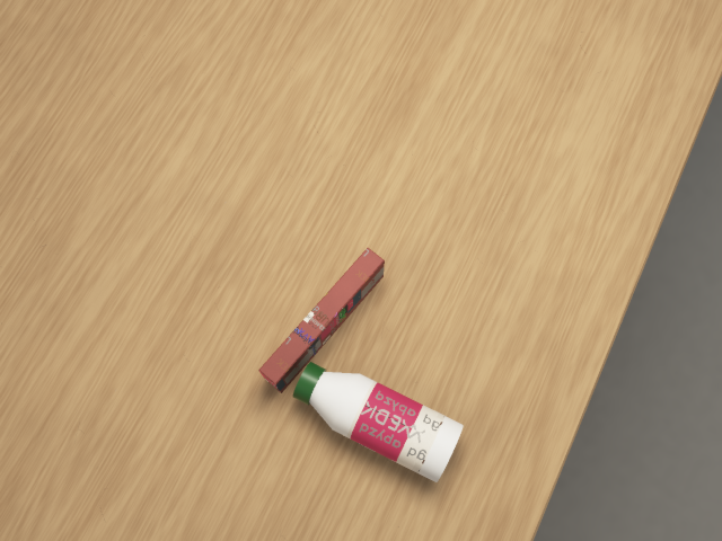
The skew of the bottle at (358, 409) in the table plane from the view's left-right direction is 27°.
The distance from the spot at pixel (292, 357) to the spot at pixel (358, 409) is 6.2 cm.
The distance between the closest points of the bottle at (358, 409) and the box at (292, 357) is 0.5 cm.
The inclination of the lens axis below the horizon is 73°.
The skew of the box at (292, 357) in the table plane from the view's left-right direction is 50°.
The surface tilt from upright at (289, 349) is 90°.
